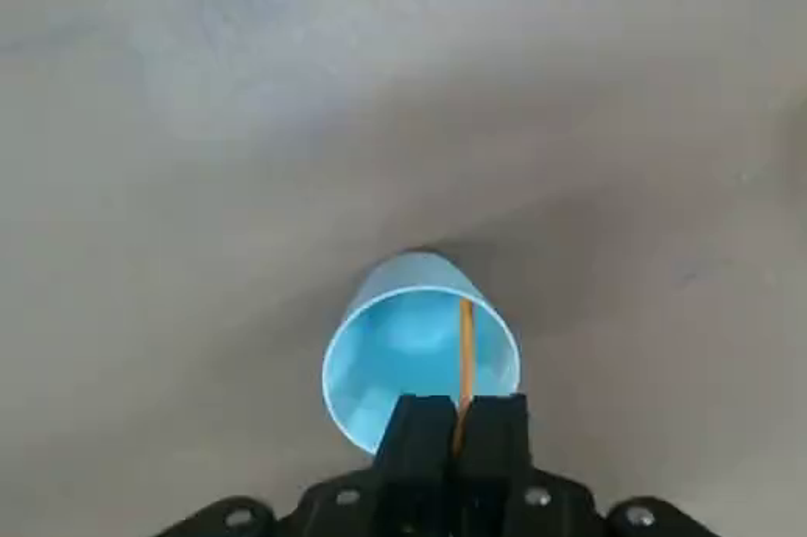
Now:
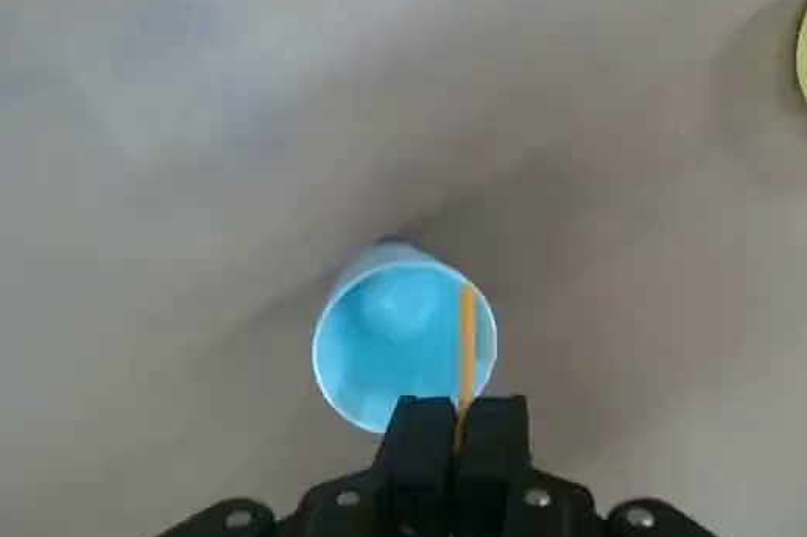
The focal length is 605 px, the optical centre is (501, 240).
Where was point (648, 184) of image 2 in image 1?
[700, 234]
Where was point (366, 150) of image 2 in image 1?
[415, 160]
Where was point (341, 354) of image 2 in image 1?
[359, 368]
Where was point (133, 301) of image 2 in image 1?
[153, 283]
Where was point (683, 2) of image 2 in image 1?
[761, 51]
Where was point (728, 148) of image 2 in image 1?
[788, 208]
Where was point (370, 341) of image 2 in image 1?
[389, 359]
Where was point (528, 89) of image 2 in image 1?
[590, 120]
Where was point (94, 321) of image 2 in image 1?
[110, 298]
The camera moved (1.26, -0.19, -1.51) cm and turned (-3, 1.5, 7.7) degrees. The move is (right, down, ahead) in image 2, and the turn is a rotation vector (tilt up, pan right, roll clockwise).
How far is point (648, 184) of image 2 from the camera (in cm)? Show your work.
Match in image 1: (700, 234)
Lens distortion: small
Corrected for the turn = (700, 234) rotated by (3, -1.5, -7.7) degrees = (679, 177)
Disparity in x = 679 - 648 = 31 px
Pixels from centre = 679 - 501 = 178 px
Depth = (focal length × move right - pixels from centre × move ahead) / disparity = (605 × 1.26 - 178 × (-1.51)) / 31 = (762.3 - (-268.78)) / 31 = 1031.08 / 31 = 33.3 cm
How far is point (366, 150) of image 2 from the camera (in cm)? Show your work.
Match in image 1: (415, 160)
Lens distortion: small
Corrected for the turn = (415, 160) rotated by (3, -1.5, -7.7) degrees = (386, 141)
Disparity in x = 386 - 366 = 20 px
Pixels from centre = 386 - 501 = -115 px
Depth = (focal length × move right - pixels from centre × move ahead) / disparity = (605 × 1.26 - (-115) × (-1.51)) / 20 = (762.3 - 173.65) / 20 = 588.65 / 20 = 29.4 cm
